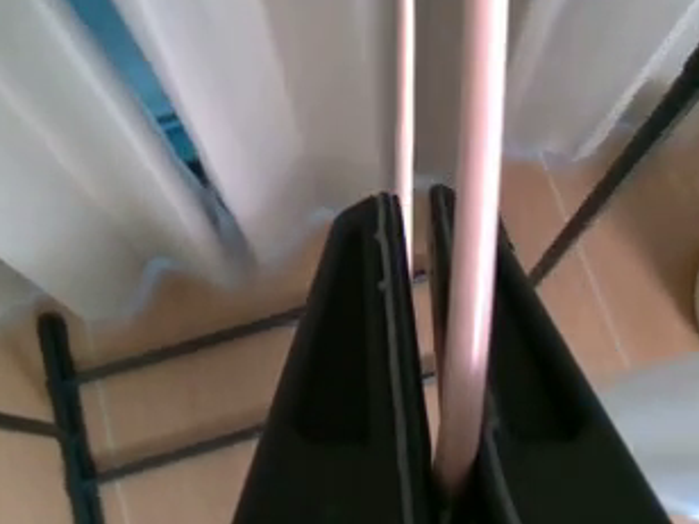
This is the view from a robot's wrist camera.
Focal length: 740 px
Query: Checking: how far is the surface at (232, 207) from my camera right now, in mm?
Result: 941
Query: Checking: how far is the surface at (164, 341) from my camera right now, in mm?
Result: 1236
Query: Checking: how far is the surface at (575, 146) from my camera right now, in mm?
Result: 1240
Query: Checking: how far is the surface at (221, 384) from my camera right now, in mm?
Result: 1209
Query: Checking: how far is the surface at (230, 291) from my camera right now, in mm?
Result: 1259
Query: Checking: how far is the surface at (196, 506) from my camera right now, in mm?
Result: 1157
